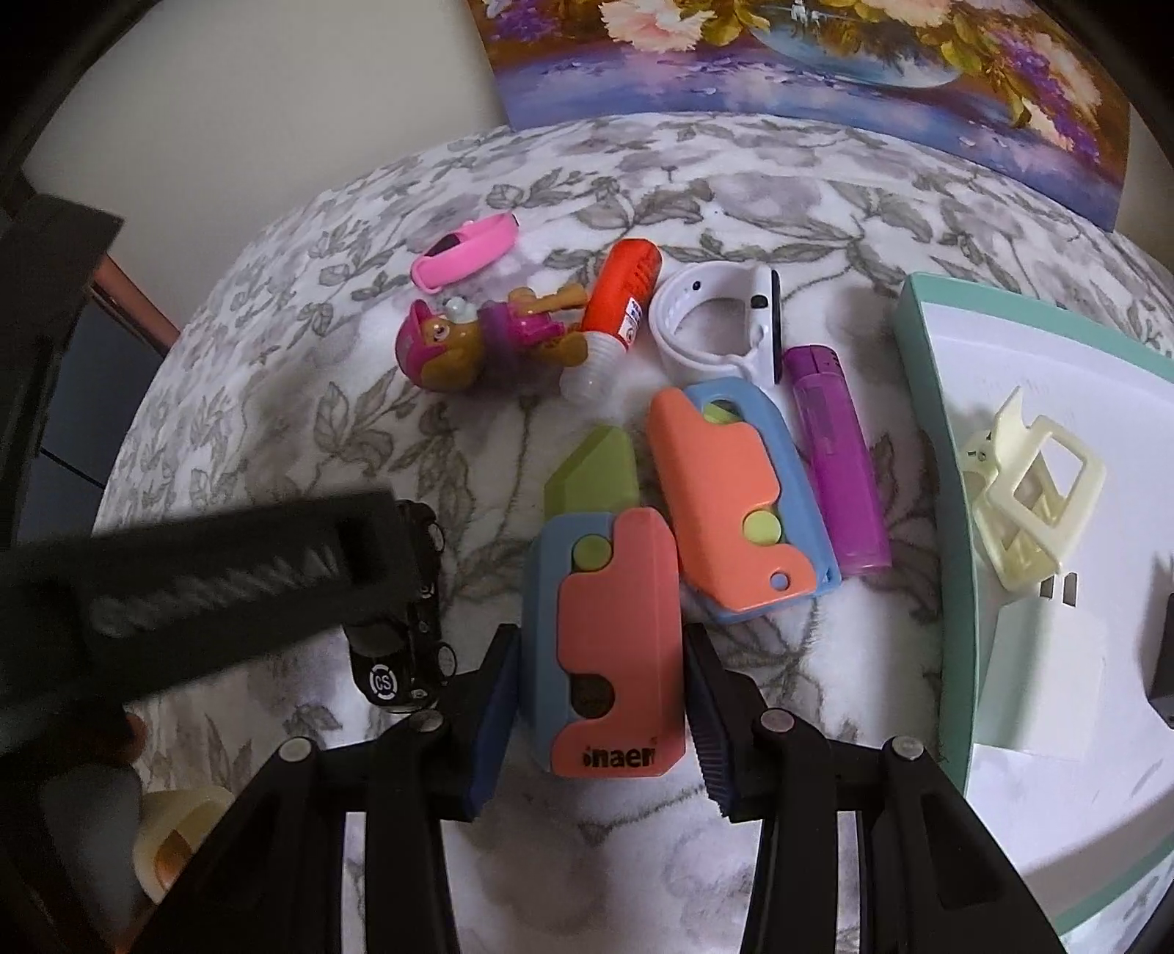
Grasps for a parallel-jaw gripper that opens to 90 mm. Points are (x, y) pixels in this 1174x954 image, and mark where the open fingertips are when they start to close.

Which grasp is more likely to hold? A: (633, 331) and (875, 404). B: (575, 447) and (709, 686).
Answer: A

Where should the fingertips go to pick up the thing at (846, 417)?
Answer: [[625, 425], [873, 401]]

